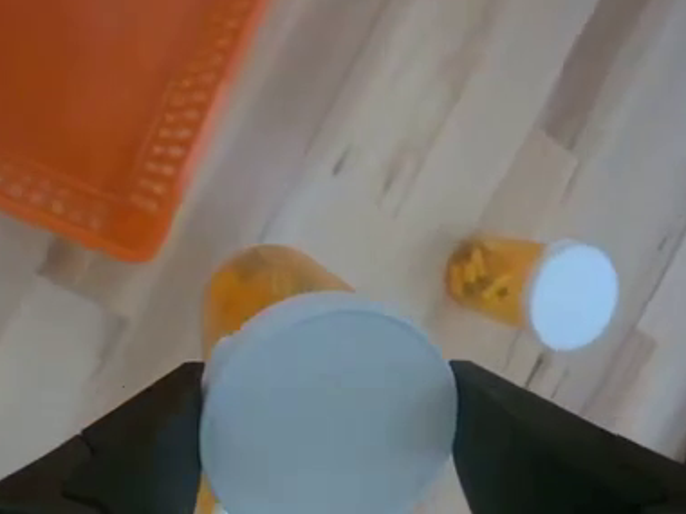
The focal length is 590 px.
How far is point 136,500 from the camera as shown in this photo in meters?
0.06

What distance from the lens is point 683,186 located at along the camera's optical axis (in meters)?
0.36

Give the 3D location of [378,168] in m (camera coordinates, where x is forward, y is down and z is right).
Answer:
(0.283, -0.042, 0.015)

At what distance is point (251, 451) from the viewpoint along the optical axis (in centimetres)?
9.2

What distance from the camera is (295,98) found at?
0.860ft

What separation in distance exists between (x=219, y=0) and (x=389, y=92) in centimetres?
8.8

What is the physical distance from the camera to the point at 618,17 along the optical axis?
1.077 ft

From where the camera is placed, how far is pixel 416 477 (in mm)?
100

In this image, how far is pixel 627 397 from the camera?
372 millimetres

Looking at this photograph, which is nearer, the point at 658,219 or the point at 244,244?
the point at 244,244

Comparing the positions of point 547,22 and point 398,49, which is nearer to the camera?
point 398,49

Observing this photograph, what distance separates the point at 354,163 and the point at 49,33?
0.14 meters

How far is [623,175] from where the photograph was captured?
1.133ft

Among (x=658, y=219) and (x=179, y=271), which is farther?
(x=658, y=219)

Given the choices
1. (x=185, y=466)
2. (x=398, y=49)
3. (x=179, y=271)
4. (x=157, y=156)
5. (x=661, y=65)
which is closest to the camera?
(x=185, y=466)

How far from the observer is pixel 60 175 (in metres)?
0.22

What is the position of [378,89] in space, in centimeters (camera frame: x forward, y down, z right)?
(27.8, -7.7, 1.5)

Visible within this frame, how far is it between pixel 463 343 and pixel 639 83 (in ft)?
0.56

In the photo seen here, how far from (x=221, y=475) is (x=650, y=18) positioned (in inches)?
13.61

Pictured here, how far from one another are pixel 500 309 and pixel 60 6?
0.22m

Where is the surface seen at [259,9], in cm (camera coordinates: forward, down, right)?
(19.1, -8.0, -2.8)

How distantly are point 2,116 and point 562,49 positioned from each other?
0.877 feet

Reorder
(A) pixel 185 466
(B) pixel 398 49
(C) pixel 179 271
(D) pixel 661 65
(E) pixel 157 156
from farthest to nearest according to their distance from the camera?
1. (D) pixel 661 65
2. (B) pixel 398 49
3. (C) pixel 179 271
4. (E) pixel 157 156
5. (A) pixel 185 466
